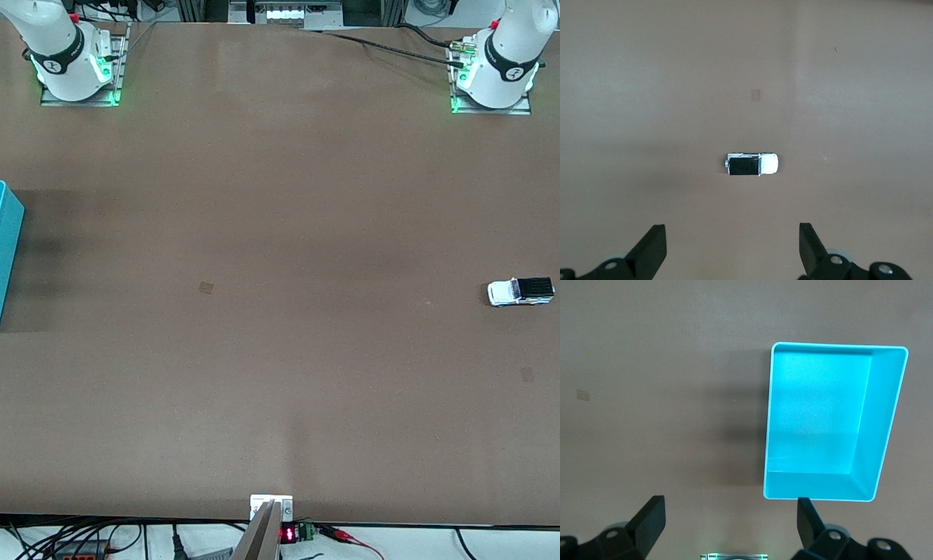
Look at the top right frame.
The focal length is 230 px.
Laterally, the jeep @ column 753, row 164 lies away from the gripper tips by 2.1 centimetres right.
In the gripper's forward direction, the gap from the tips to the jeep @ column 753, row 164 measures 37.8 centimetres.
